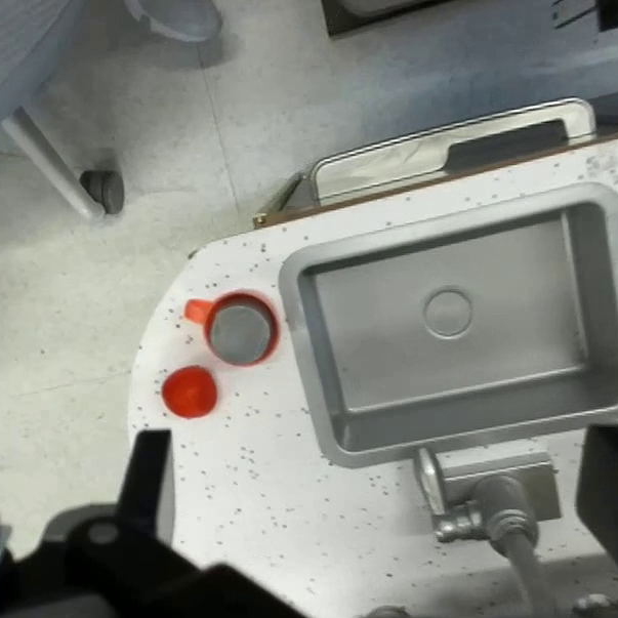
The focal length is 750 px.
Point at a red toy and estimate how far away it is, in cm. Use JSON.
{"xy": [190, 393], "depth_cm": 59.3}
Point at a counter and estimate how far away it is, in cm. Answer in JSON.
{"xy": [255, 512], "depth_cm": 65.0}
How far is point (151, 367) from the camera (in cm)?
62.4
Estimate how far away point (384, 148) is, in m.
0.641
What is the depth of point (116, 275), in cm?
118.9
